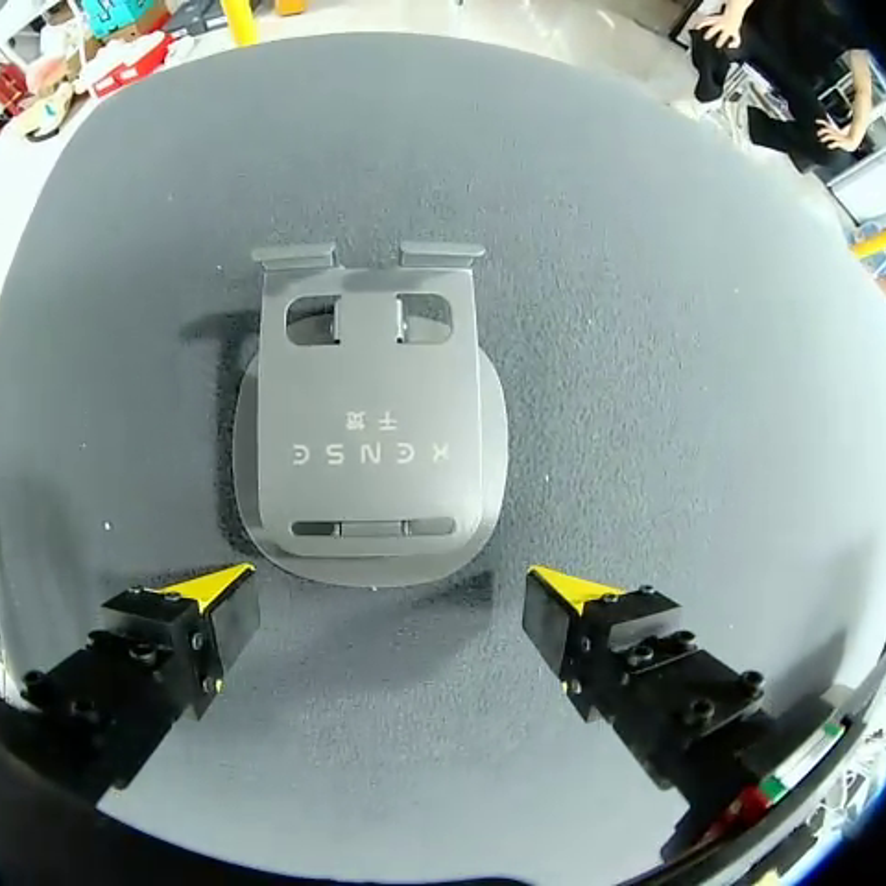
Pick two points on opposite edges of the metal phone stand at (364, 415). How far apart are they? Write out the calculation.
True size ~ 8.2 cm
Edges: (239, 415), (504, 415)
Apparent size = 504 - 239 = 265 px
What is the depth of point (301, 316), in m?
0.105
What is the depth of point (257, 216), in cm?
11.7
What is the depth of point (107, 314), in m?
0.113
